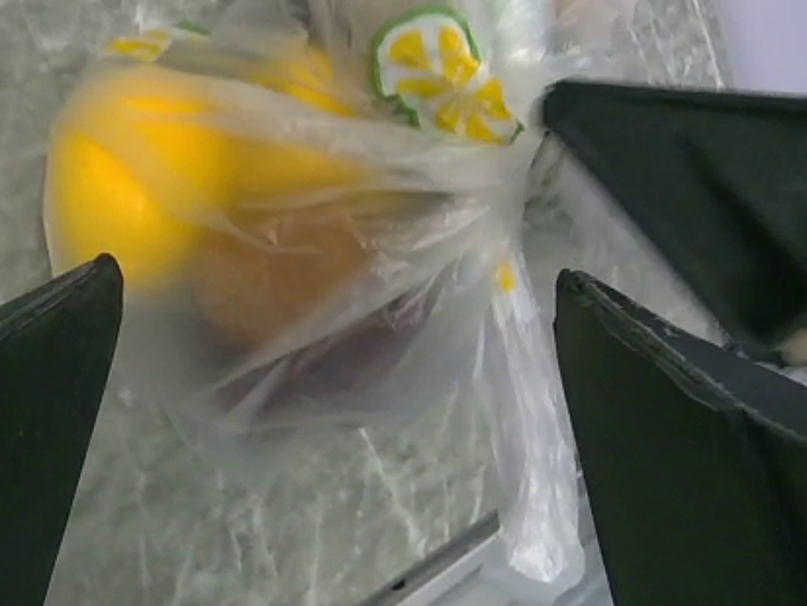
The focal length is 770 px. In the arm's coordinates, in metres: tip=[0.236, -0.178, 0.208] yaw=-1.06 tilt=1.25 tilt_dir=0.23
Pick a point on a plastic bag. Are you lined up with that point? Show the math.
Plastic bag: at (296, 171)
Where the gripper would land, going straight down: (34, 338)
Error right in the picture ≈ 0.041 m
Error up in the picture ≈ 0.049 m
Picture right, in the arm's axes = (cos(yaw), sin(yaw)) = (cos(-1.06), sin(-1.06)) = (0.489, -0.872)
Picture up, in the arm's axes = (-sin(yaw), cos(yaw)) = (0.872, 0.489)
Move = error right × picture right + error up × picture up = 0.041 × (0.489, -0.872) + 0.049 × (0.872, 0.489) = (0.063, -0.012) m
Target = tip + move = (0.236, -0.178) + (0.063, -0.012) = (0.299, -0.190) m
Length of the move = √(0.063² + (-0.012)²) = 0.064 m
Lined up (within 0.02 m)? 0.064 ≥ 0.02, so no
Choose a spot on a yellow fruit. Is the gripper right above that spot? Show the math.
Yellow fruit: at (136, 165)
Where the gripper would land, going straight down: (34, 338)
Error right in the picture ≈ 0.007 m
Error up in the picture ≈ 0.055 m
Picture right, in the arm's axes = (cos(yaw), sin(yaw)) = (cos(-1.06), sin(-1.06)) = (0.489, -0.872)
Picture up, in the arm's axes = (-sin(yaw), cos(yaw)) = (0.872, 0.489)
Move = error right × picture right + error up × picture up = 0.007 × (0.489, -0.872) + 0.055 × (0.872, 0.489) = (0.051, 0.021) m
Target = tip + move = (0.236, -0.178) + (0.051, 0.021) = (0.287, -0.157) m
Length of the move = √(0.051² + 0.021²) = 0.055 m
Lined up (within 0.02 m)? 0.055 ≥ 0.02, so no
